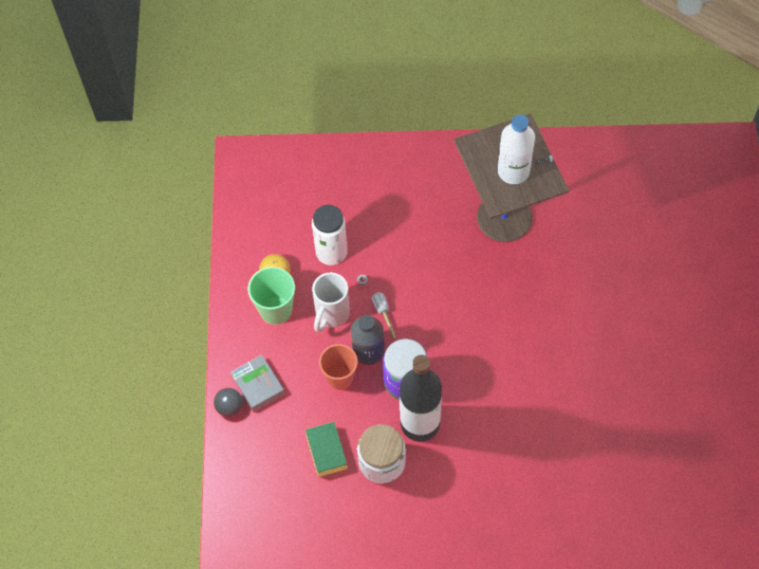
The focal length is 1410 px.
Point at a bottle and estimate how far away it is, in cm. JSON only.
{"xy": [420, 401], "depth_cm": 251.0}
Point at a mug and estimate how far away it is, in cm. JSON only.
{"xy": [330, 301], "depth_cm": 281.5}
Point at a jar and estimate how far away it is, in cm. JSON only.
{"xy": [329, 234], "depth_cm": 273.5}
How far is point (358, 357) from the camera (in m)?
2.74
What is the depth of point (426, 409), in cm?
253.3
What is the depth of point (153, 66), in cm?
391.9
